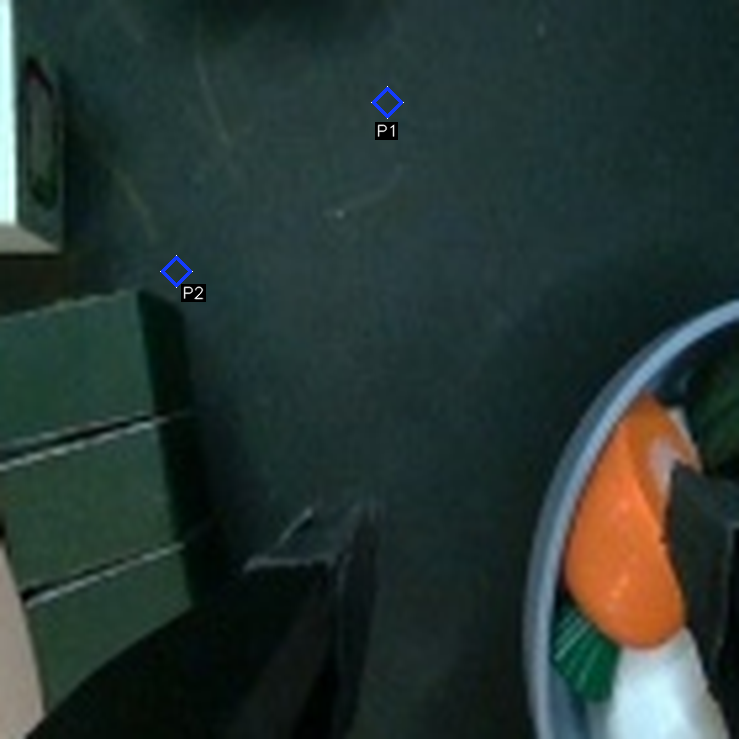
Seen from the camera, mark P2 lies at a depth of 9 inches.
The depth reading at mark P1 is 9 inches.
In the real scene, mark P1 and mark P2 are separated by 3 inches, point to point.
